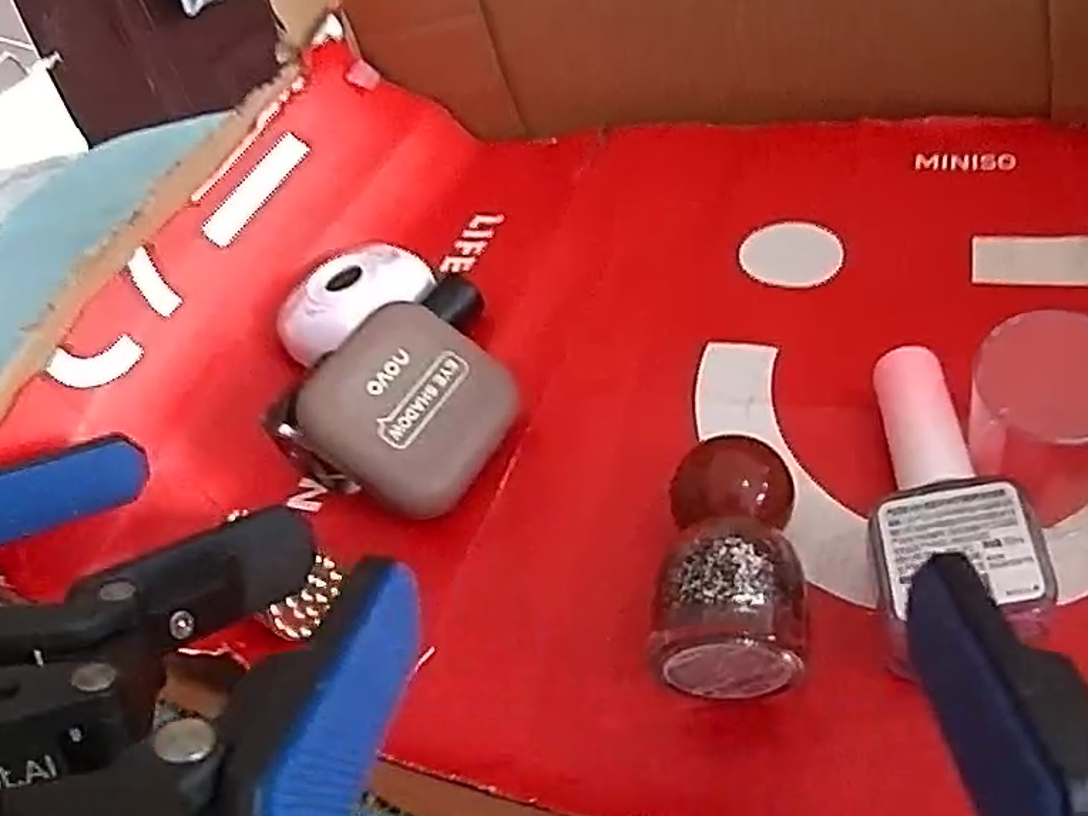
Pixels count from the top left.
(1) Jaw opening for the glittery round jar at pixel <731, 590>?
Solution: 29 millimeters.
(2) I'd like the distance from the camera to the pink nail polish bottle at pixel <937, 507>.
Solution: 167 millimeters.
